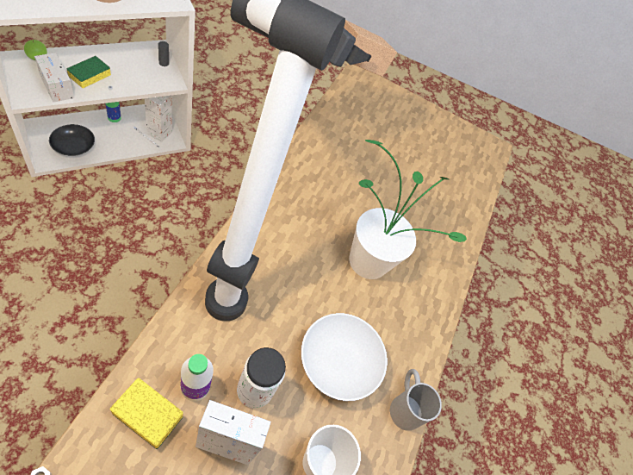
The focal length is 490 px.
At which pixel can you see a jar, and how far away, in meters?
(261, 378), 0.777 meters

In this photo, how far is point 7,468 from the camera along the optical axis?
4.201ft

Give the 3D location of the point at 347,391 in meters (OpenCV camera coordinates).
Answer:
(0.060, 0.295, 0.934)

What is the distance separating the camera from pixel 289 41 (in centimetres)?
55.0

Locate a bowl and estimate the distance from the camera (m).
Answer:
[344, 357], 0.982 m

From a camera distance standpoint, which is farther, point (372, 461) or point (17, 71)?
point (17, 71)

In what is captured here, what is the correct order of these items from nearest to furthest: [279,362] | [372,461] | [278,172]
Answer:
[278,172], [279,362], [372,461]

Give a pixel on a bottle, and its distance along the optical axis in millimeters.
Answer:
(196, 378), 789 millimeters

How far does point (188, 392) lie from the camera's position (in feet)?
2.744

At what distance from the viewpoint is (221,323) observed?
3.164 feet

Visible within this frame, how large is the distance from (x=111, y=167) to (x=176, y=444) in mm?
1288

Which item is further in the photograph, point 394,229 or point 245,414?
point 394,229

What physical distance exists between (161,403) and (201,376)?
103 mm

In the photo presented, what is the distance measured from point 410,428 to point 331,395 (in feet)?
0.558

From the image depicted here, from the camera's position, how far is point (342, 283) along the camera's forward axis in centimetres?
107.7

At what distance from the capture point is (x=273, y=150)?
0.658m

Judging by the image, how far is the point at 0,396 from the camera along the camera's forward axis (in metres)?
1.361

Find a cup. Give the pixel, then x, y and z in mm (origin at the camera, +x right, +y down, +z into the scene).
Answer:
(332, 455), at (28, 392, 879)

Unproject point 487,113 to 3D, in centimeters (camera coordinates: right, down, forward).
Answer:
(90.8, -65.7, 255.9)

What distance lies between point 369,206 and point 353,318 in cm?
33.7

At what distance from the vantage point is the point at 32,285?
1.539 meters
